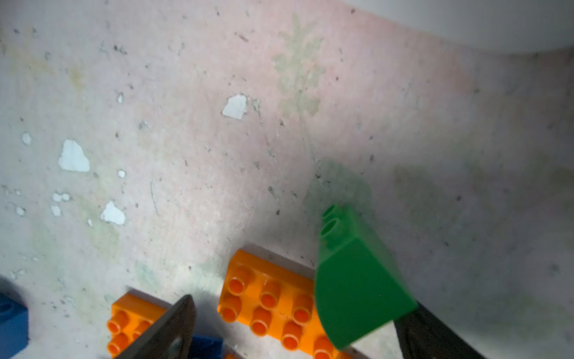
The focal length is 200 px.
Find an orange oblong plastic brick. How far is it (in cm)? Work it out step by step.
Location: (268, 299)
Edge pixels: (277, 339), (303, 277)
Size in pixels = √((303 − 277)² + (339 − 277)²) = 67 px
Physical size ≈ 3.2 cm
Distance from the camera = focal length × physical size ÷ size in pixels = 200 × 3.2 ÷ 67 = 9.6 cm
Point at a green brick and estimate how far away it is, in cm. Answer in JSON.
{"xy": [363, 297], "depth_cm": 6.4}
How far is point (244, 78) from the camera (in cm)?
8.6
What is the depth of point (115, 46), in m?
0.09
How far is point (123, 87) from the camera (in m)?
0.10
